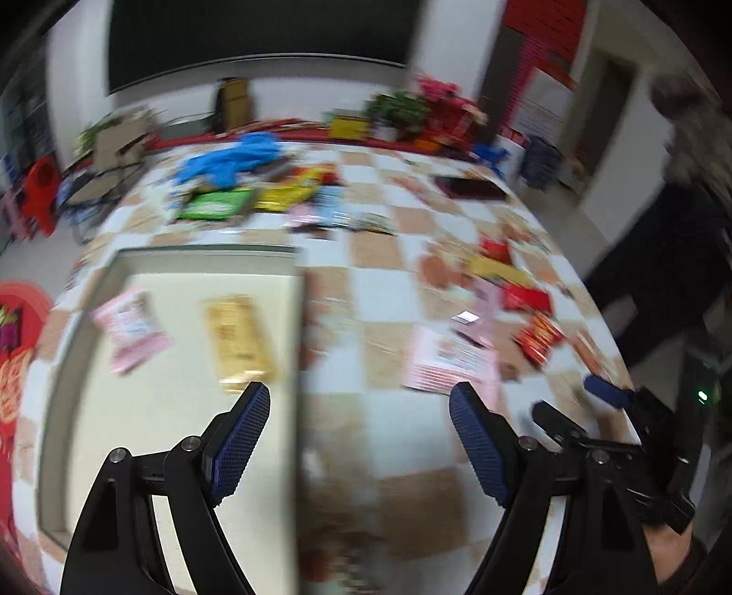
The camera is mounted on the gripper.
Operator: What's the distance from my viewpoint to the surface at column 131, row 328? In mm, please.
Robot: 160 millimetres
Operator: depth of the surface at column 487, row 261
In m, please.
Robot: 0.279 metres
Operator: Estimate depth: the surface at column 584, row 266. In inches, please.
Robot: 50.8 inches
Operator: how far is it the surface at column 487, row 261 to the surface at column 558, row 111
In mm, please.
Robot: 1676 millimetres
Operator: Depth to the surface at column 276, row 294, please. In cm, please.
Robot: 22.5 centimetres
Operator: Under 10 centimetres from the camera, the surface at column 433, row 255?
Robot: no
